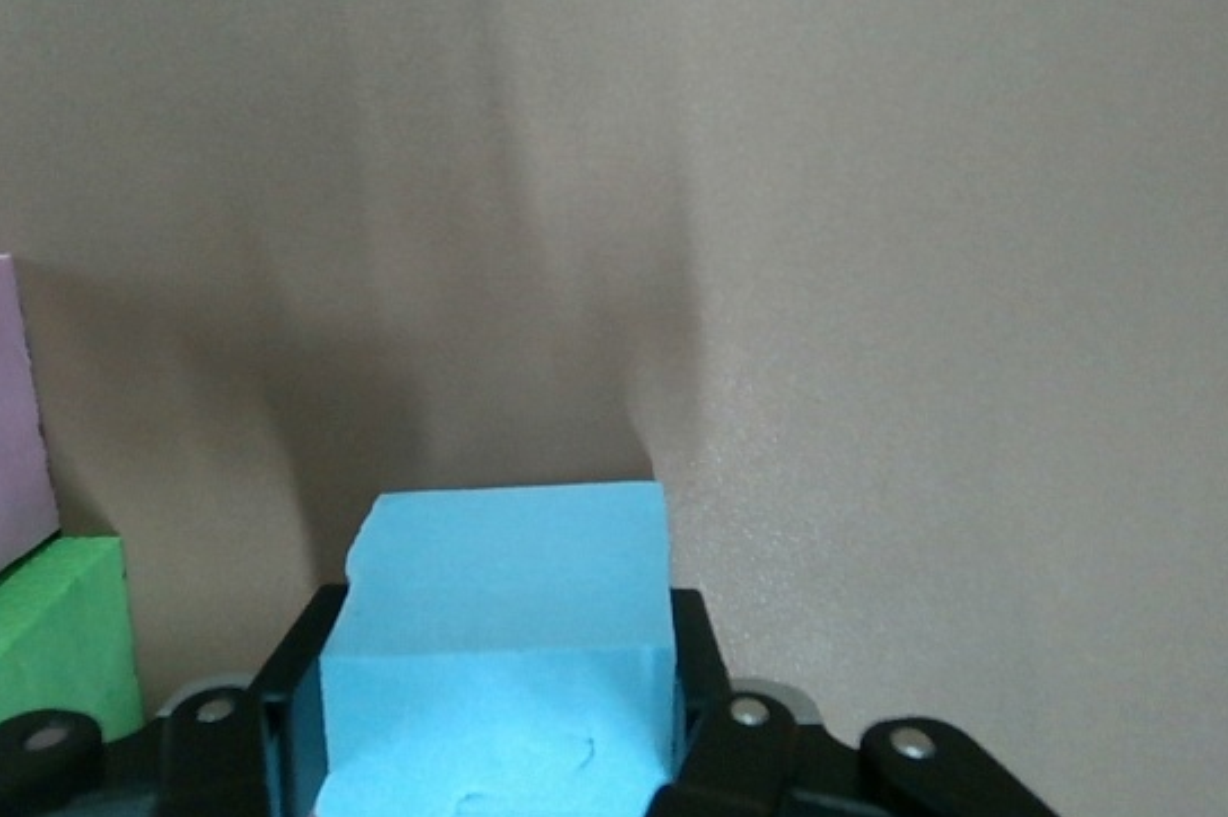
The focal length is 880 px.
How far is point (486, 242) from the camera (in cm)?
17.4
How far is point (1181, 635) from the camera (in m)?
0.194
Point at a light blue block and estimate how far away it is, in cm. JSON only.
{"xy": [497, 662], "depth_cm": 12.7}
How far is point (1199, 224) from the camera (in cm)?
17.6
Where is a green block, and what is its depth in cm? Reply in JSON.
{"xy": [41, 639], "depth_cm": 15.7}
